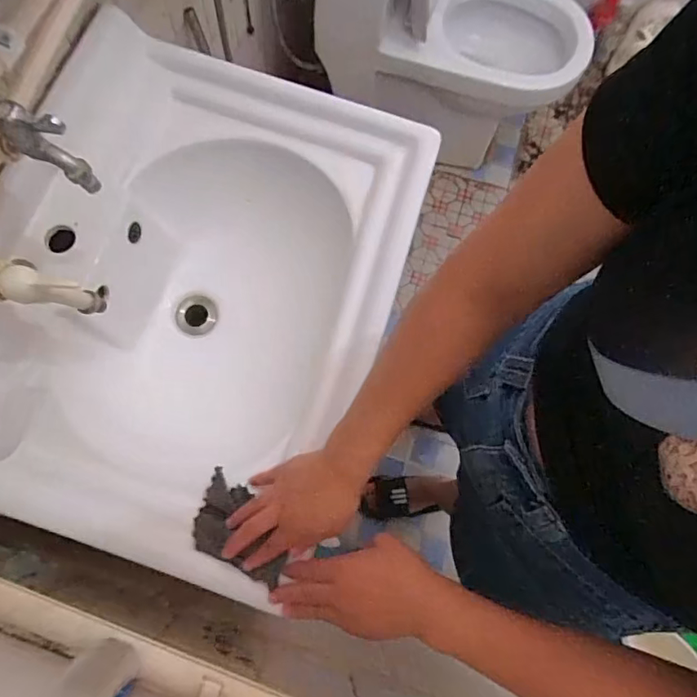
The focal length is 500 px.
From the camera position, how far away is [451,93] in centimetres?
122.7

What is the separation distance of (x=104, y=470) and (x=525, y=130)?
1.64 metres

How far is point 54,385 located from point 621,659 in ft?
1.95

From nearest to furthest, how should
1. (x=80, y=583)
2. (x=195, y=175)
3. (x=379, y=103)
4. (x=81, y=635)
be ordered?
(x=81, y=635) → (x=80, y=583) → (x=195, y=175) → (x=379, y=103)

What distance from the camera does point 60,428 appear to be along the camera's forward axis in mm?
551

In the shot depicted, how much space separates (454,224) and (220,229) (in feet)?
3.36

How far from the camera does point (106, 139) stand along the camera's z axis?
616 millimetres

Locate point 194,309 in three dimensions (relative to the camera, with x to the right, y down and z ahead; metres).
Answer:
(-0.227, -0.058, 0.729)

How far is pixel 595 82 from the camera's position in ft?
5.75

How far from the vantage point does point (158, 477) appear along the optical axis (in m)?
0.55

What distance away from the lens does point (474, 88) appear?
1.23 metres

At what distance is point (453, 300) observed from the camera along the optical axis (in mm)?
354

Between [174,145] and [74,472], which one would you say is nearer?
[74,472]

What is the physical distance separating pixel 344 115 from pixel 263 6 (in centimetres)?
67.8

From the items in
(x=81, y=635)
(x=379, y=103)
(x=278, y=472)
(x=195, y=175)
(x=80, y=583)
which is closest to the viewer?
(x=81, y=635)

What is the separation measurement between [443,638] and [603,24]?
196.2 cm

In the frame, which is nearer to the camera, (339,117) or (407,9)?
(339,117)

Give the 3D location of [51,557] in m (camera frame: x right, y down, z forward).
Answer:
(-0.370, 0.259, 0.614)

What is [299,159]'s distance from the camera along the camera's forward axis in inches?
26.53

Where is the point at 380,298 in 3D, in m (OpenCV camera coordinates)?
(0.040, -0.065, 0.646)

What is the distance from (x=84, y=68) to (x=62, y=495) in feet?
1.68

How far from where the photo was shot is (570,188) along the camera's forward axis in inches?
11.14

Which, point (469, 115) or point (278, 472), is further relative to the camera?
point (469, 115)
